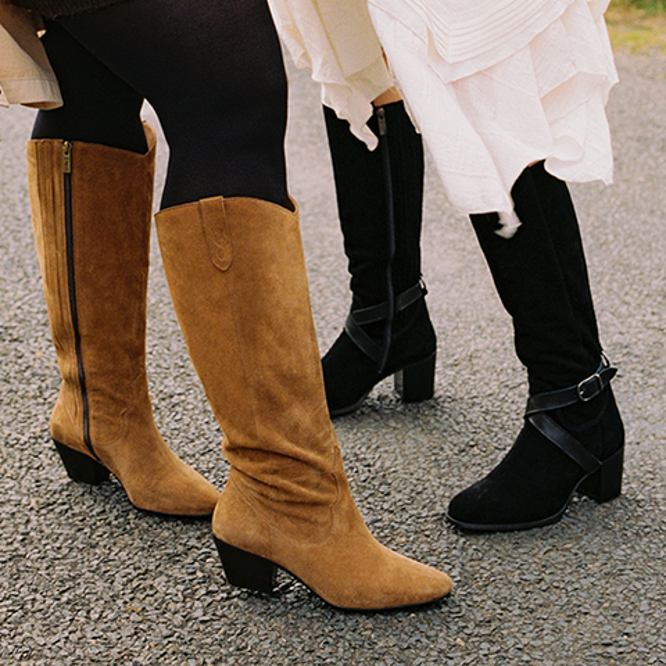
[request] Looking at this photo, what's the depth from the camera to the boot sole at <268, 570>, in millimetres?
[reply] Its depth is about 1644 mm.
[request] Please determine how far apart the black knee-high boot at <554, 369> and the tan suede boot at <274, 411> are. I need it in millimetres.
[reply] It's about 368 mm.
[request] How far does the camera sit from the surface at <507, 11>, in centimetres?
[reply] Somewhere near 155.5 cm.
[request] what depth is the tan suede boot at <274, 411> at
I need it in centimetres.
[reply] That's 156.0 cm.
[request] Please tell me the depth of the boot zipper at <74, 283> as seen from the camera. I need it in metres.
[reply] Maybe 1.733 m.
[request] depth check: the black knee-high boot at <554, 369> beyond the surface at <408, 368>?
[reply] No.
